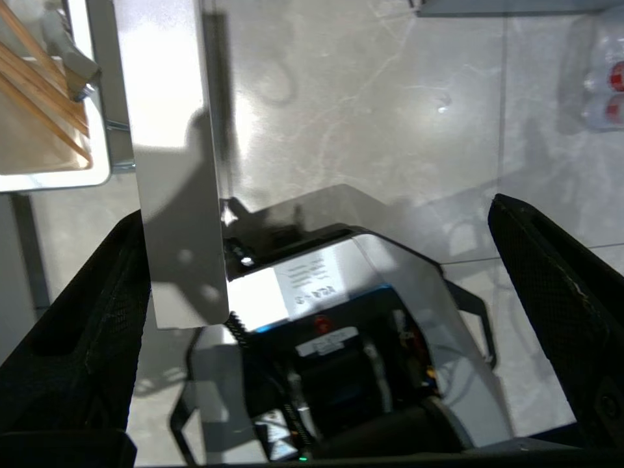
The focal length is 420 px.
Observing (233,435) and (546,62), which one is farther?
(546,62)

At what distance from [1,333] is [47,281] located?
0.256 metres

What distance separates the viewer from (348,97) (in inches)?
34.64

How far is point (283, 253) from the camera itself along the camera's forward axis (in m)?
0.676

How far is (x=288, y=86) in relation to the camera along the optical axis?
85.2 centimetres

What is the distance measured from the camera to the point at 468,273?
1.018 meters

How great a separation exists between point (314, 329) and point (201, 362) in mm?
191

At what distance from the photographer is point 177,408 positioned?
700 millimetres

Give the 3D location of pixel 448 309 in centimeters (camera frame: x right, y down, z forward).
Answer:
(23.1, 12.9, 73.4)

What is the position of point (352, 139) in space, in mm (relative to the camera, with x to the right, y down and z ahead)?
(81, -199, 899)

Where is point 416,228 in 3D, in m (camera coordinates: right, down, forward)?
(0.233, -0.012, 0.968)

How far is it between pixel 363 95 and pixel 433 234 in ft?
1.143

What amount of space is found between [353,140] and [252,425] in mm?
587

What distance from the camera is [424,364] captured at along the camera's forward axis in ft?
2.535

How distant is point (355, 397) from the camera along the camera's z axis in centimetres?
78.2

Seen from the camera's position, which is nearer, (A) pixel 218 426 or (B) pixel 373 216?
(A) pixel 218 426

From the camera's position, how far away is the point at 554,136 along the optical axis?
983mm

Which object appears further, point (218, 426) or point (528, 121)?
point (528, 121)

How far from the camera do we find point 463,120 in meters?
0.936

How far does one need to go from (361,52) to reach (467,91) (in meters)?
0.249

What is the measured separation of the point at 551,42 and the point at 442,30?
25.2 centimetres
